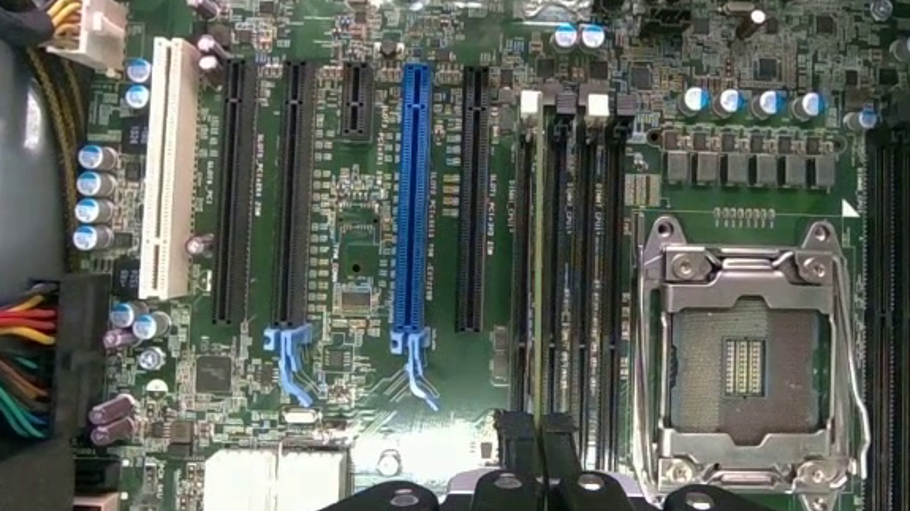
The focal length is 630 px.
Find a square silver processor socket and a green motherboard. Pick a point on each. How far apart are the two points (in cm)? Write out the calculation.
Square silver processor socket: at (744, 359), depth ≈ 21.2 cm
Green motherboard: at (364, 257), depth ≈ 21.3 cm
Difference in the image plane ≈ 13.5 cm
Depth difference = 21.3 - 21.2 = 0.1 cm
Distance = sqrt(difference in the image plane^2 + depth difference^2) = sqrt(13.5^2 + 0.1^2) = 13.5 cm
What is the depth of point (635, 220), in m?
0.215
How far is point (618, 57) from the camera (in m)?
0.218
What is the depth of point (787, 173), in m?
0.213
